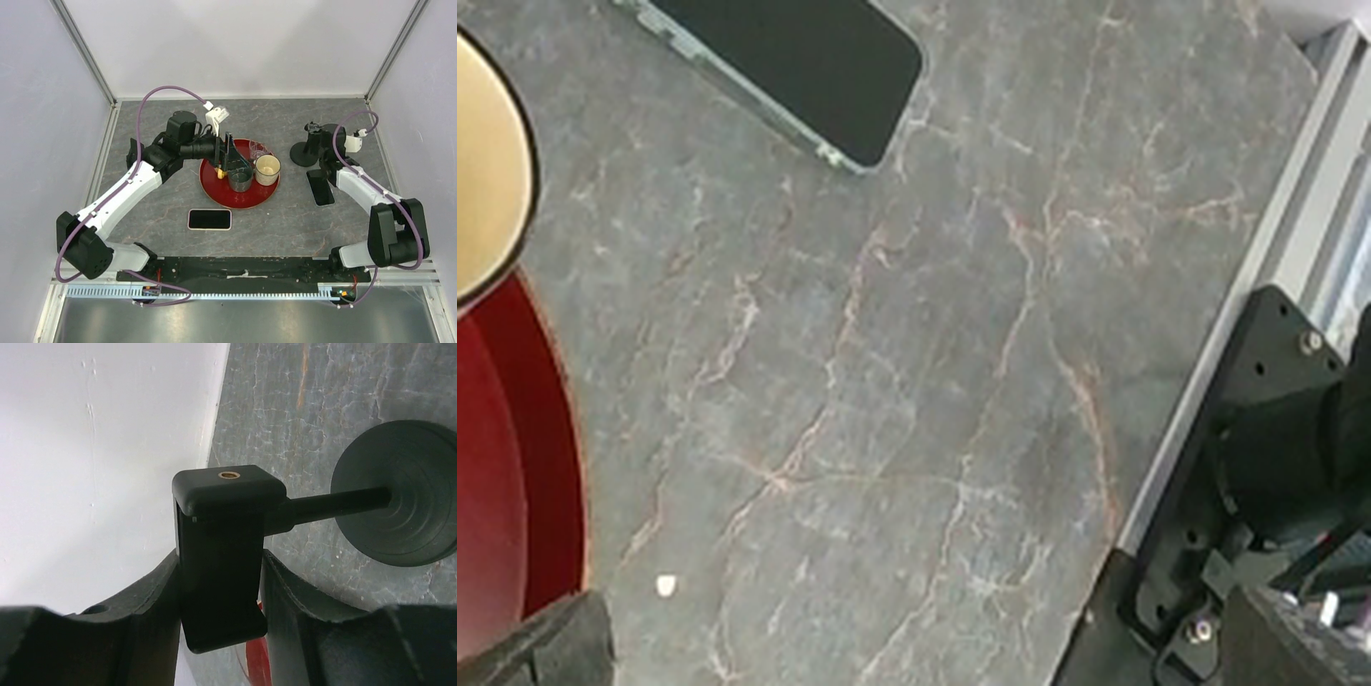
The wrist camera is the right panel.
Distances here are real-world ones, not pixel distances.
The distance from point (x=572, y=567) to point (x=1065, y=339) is twenty-five centimetres.
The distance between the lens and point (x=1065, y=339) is fifty-six centimetres.
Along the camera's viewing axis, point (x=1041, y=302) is fifty-five centimetres out.
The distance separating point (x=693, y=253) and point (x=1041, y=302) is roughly sixteen centimetres.
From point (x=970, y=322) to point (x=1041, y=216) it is seven centimetres.
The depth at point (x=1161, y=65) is sixty-five centimetres.
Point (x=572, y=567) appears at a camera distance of thirty-eight centimetres.
